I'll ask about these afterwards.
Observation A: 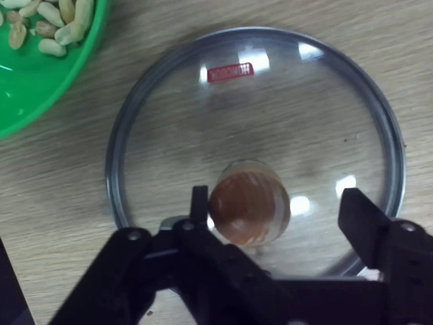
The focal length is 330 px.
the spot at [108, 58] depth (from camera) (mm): 200
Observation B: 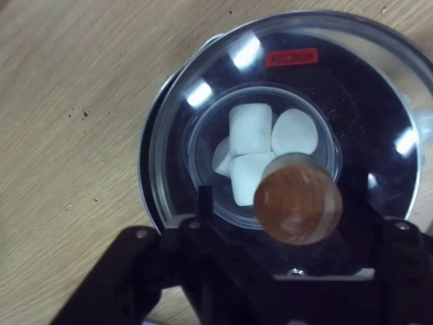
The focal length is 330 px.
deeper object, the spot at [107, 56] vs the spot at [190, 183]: spot at [107, 56]
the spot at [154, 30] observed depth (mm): 265
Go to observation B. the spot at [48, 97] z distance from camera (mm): 292
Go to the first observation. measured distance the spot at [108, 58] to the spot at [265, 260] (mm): 160
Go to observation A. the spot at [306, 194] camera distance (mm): 203
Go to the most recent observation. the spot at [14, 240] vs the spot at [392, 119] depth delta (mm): 161
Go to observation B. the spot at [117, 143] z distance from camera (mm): 291
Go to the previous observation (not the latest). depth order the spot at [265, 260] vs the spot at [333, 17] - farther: spot at [265, 260]
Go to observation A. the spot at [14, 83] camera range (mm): 184
